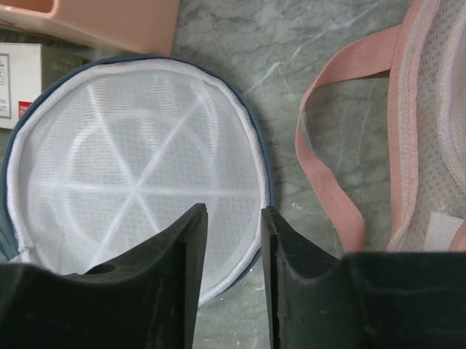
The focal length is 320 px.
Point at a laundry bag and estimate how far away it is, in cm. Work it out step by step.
Location: (136, 145)
Edges: (9, 144), (272, 199)
Apparent span = sqrt((272 - 9)**2 + (199 - 144)**2) = 269 px
Real span ~ 15.8 cm
Depth = focal length * real span / apparent span = 320 * 15.8 / 269 = 18.8 cm
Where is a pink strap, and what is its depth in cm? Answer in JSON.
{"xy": [363, 59], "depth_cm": 16.8}
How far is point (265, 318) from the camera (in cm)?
21.1
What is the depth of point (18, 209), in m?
0.183
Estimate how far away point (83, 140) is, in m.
0.181
